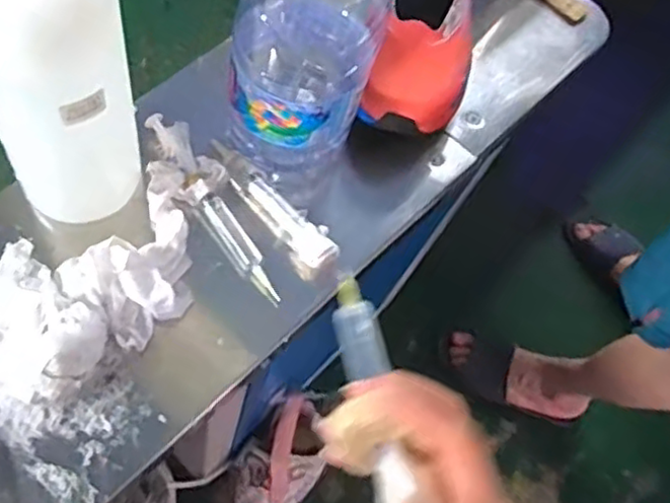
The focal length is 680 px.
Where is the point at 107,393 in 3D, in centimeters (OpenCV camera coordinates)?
(-15.9, 9.7, 44.7)

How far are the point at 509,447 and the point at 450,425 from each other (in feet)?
3.306

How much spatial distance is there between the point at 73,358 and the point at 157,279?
0.083 meters

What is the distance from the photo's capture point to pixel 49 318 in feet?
1.404

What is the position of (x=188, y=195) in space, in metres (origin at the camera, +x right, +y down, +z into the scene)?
(-0.119, -0.044, 0.514)

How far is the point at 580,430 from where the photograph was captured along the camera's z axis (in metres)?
1.293

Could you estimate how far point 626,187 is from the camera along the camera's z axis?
1485 millimetres

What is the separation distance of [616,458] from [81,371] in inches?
44.30

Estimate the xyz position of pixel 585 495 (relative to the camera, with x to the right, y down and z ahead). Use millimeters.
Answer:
(419, 421, 1266)

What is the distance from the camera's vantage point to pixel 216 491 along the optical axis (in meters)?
1.124

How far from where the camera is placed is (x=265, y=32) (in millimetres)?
442

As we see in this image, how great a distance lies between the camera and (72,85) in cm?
36.0

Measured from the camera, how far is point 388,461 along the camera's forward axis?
32.1cm

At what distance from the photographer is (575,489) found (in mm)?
1268

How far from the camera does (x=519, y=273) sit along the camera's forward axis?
4.471 ft
